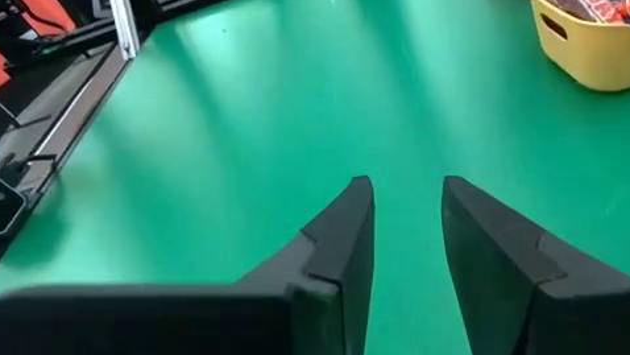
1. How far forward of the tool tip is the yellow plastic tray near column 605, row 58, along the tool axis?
166mm
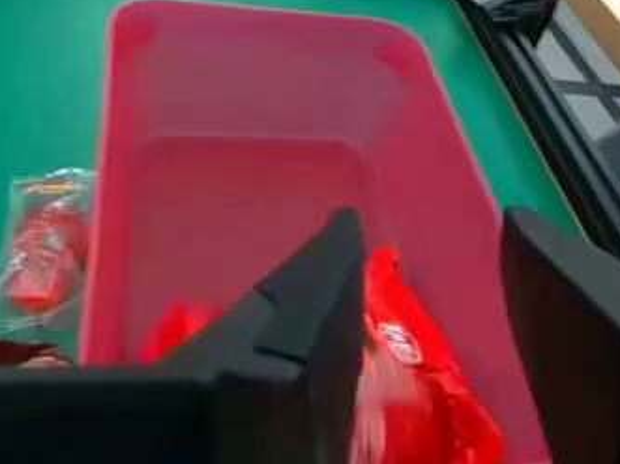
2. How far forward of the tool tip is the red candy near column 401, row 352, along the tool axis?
73mm
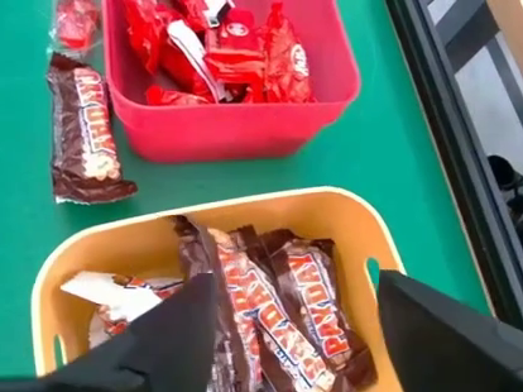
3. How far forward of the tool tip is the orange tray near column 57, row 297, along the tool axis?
49mm
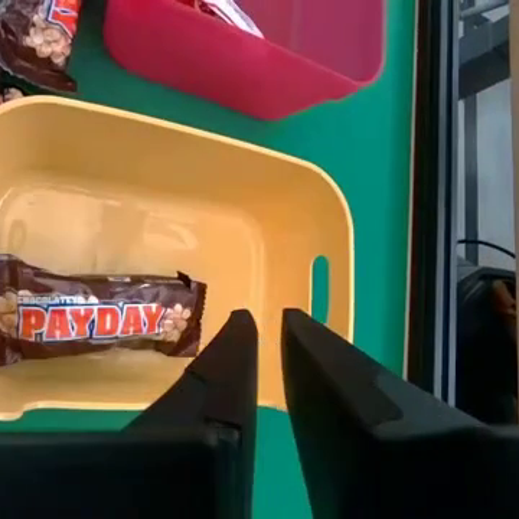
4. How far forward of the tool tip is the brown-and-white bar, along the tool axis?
66mm
